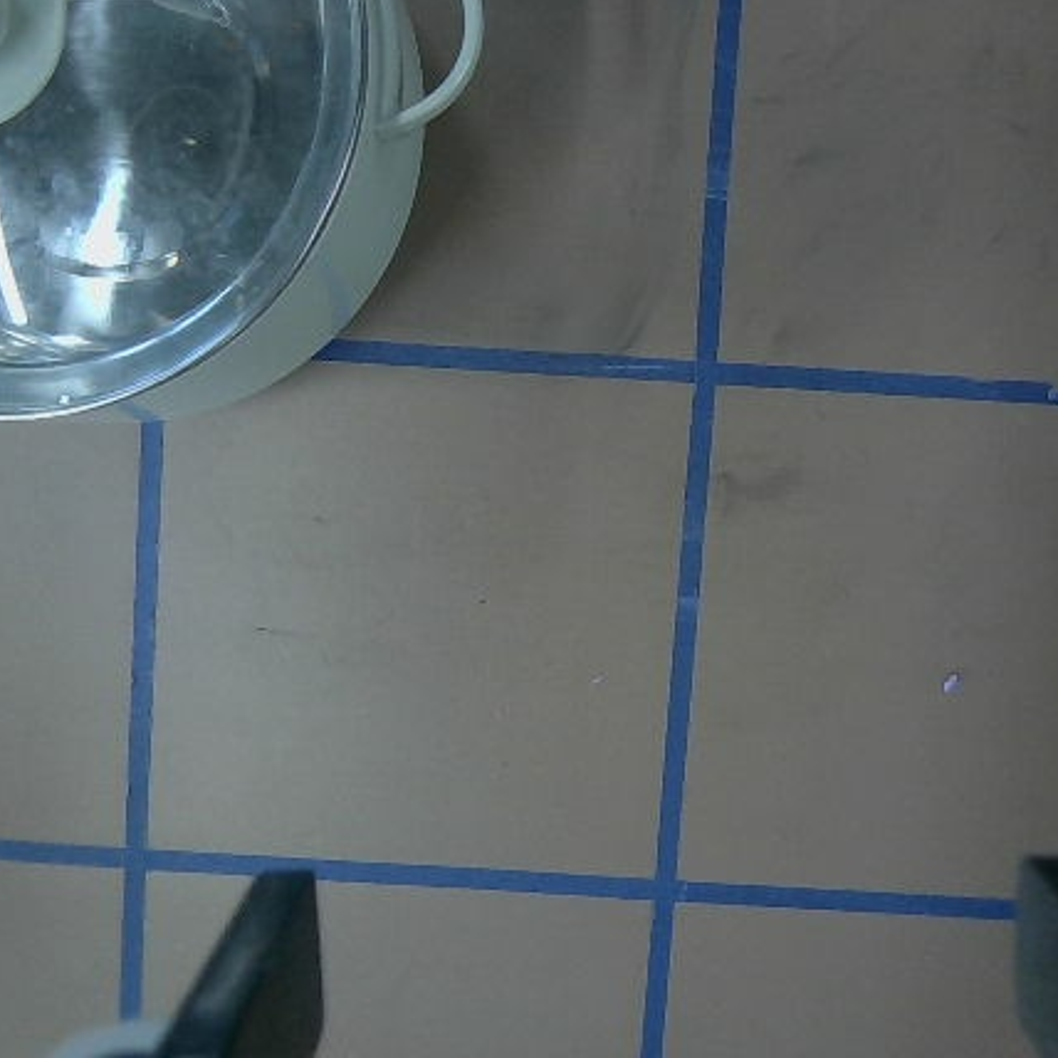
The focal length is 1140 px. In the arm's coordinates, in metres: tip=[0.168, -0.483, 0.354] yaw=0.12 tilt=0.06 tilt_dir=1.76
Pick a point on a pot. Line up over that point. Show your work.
Pot: pixel (310, 292)
Where the gripper would land: (608, 570)
Offset right in the image: about -0.106 m
Offset up in the image: about 0.115 m
Image right, in the arm's axes = (cos(yaw), sin(yaw)) = (cos(0.12), sin(0.12)) = (0.993, 0.120)
Image up, in the arm's axes = (-sin(yaw), cos(yaw)) = (-0.120, 0.993)
Move = offset right * image right + offset up * image up = -0.106 * (0.993, 0.120) + 0.115 * (-0.120, 0.993) = (-0.119, 0.101) m
New position = tip + move = (0.168, -0.483) + (-0.119, 0.101) = (0.049, -0.382) m
Distance to move = sqrt((-0.119)^2 + 0.101^2) = 0.156 m
Lined up before the move (within 0.02 m)? 0.156 >= 0.02, so no
